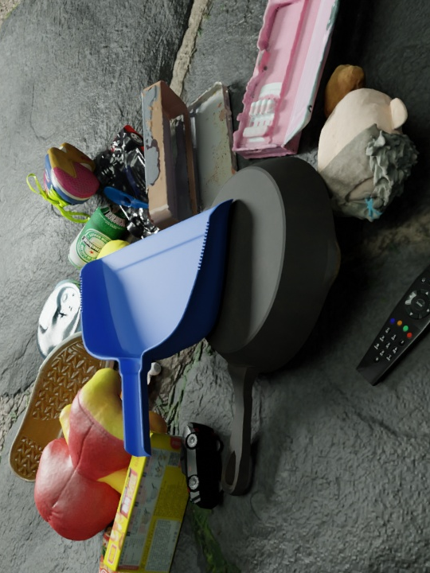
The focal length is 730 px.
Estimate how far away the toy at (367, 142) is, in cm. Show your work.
Opposite edges: (360, 67), (339, 212)
True span ≈ 14.3 cm
Span in the image = sqrt((360 - 339)^2 + (212 - 67)^2) = 147 px
Depth = focal length * true span / span in the image = 730 * 14.3 / 147 = 71.0 cm
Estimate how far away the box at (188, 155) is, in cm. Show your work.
Opposite edges: (158, 81), (168, 226)
True span ≈ 18.5 cm
Span in the image = sqrt((168 - 158)^2 + (226 - 81)^2) = 145 px
Depth = focal length * true span / span in the image = 730 * 18.5 / 145 = 93.1 cm
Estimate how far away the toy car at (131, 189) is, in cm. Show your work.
Opposite edges: (122, 127), (144, 237)
True span ≈ 15.7 cm
Span in the image = sqrt((144 - 122)^2 + (237 - 127)^2) = 112 px
Depth = focal length * true span / span in the image = 730 * 15.7 / 112 = 102.3 cm
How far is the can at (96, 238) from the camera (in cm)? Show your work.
Opposite edges: (68, 260), (125, 219)
True span ≈ 10.3 cm
Span in the image = sqrt((125 - 68)^2 + (260 - 219)^2) = 70 px
Depth = focal length * true span / span in the image = 730 * 10.3 / 70 = 107.4 cm
